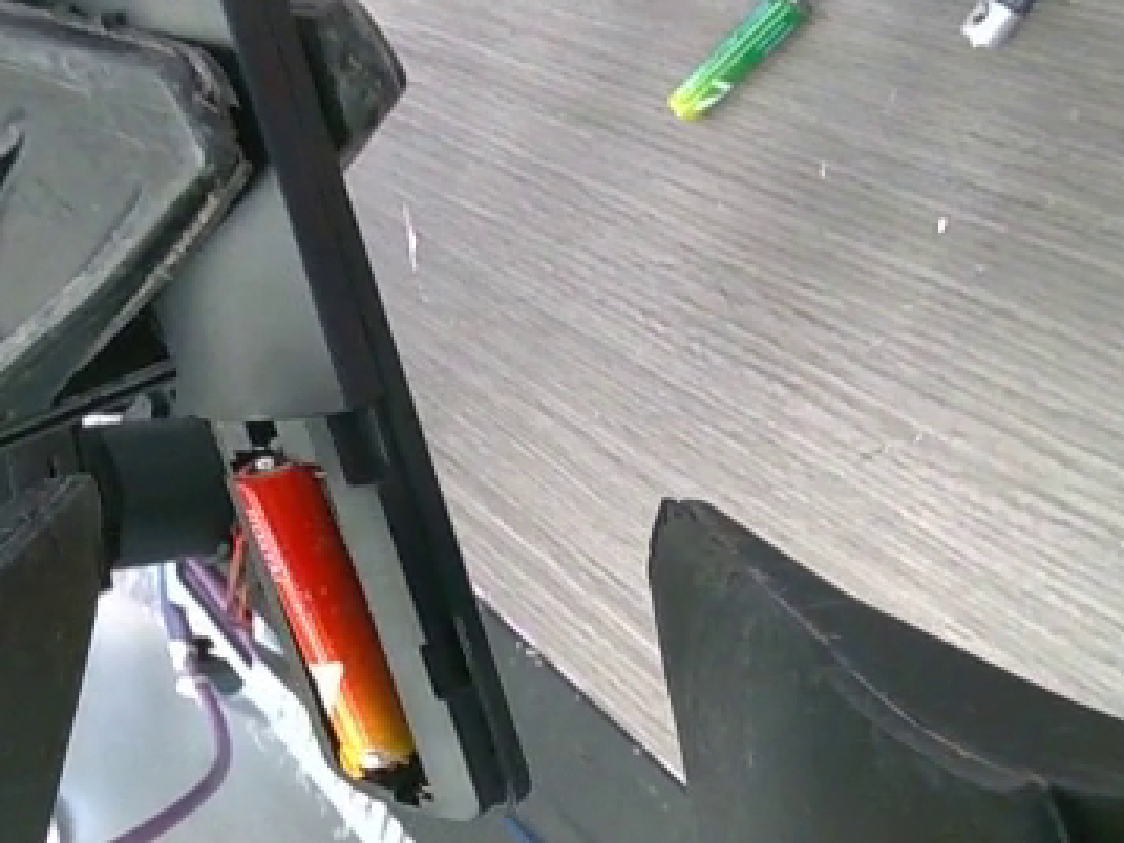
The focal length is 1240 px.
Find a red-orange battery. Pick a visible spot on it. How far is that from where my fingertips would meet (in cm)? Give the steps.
Where the fingertips would meet: pixel (372, 513), depth ≈ 14.9 cm
Red-orange battery: pixel (319, 618), depth ≈ 15.6 cm
Ahead = object depth - fingertip depth = 15.6 - 14.9 = 0.7 cm
Right of the fingertips ≈ -0.7 cm
Down from the fingertips ≈ 1.4 cm
Total distance = √(ahead² + right² + down²) = √(0.7² + (-0.7)² + 1.4²) = 1.7 cm
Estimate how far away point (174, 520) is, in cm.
50.0
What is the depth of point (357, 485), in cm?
14.5
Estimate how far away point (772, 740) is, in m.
0.101
